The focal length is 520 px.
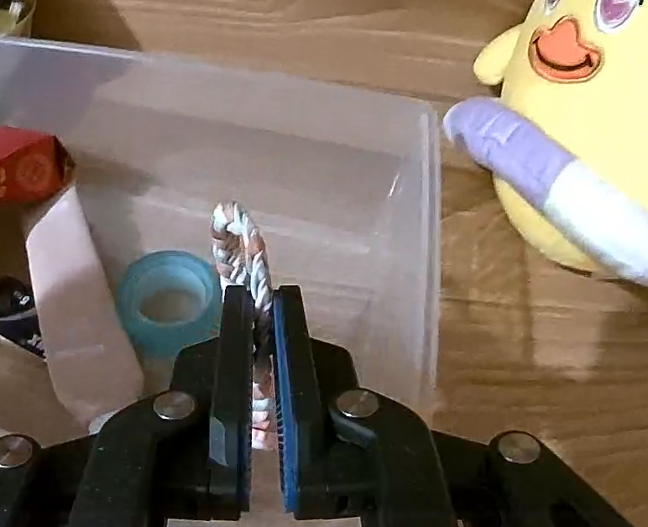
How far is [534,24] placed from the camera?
0.686 ft

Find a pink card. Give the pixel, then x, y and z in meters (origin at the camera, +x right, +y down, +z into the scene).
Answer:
[75, 282], at (-0.097, 0.010, 0.187)

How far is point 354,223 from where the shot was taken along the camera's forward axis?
244 mm

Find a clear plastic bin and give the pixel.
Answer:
(431, 206)

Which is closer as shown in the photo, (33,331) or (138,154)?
(33,331)

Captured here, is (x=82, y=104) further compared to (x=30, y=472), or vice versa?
(x=82, y=104)

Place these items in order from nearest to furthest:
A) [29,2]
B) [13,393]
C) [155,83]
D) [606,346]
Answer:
[13,393], [155,83], [606,346], [29,2]

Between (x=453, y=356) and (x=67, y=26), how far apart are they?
314 mm

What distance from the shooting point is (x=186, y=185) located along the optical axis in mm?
243

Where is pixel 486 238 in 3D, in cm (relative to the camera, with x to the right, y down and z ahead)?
(8.3, -1.0, 25.5)

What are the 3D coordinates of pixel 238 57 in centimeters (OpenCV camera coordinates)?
(-5.4, -13.3, 31.3)

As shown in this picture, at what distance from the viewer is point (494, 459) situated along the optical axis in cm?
7.6

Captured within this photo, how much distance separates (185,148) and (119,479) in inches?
7.25

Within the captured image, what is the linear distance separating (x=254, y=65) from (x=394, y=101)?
158mm

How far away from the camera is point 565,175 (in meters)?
0.17

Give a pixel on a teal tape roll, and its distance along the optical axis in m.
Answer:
(171,303), 0.188 m

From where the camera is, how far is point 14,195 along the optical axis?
19.3cm

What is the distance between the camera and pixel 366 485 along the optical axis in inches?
2.93

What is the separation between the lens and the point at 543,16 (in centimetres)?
20.0

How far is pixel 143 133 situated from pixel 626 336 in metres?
0.25
